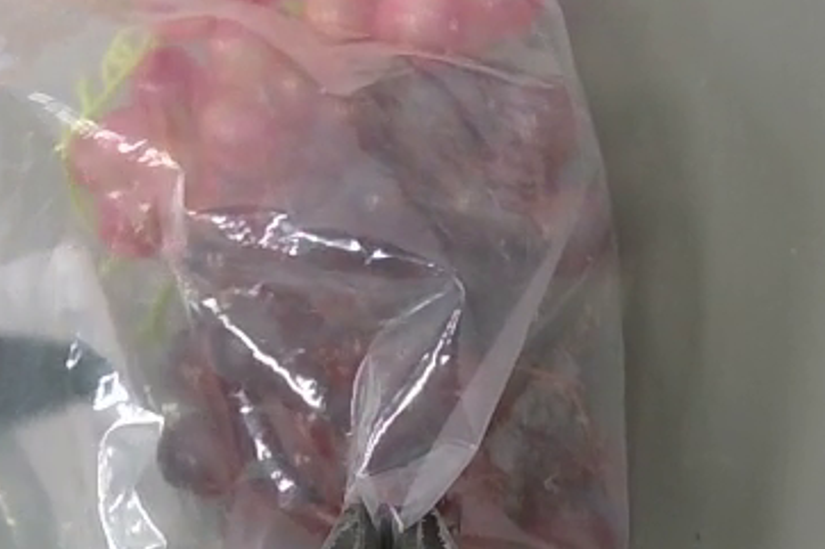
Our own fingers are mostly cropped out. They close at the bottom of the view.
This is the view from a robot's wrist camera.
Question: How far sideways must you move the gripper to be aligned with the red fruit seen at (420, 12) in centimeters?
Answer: right by 0.5 centimetres

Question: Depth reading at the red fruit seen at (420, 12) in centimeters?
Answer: 19.9 centimetres

